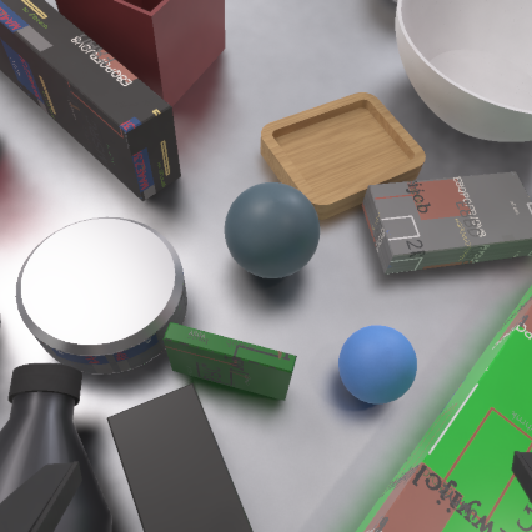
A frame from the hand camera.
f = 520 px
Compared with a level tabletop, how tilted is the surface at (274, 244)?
~51 degrees.
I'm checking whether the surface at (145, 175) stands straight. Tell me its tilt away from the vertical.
~0 degrees.
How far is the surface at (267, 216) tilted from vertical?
~68 degrees.
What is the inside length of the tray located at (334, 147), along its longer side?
~8 cm.
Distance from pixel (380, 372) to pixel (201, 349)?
~9 cm.
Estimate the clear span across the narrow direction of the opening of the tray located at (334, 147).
~6 cm.
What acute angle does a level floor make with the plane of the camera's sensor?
~32 degrees.
